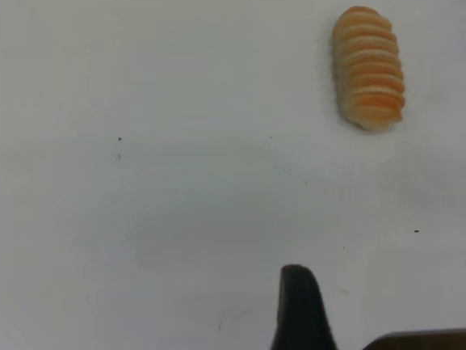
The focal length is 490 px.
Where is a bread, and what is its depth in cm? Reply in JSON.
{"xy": [370, 86], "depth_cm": 48.6}
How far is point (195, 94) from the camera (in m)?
0.53
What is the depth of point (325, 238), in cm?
45.0
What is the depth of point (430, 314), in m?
0.41
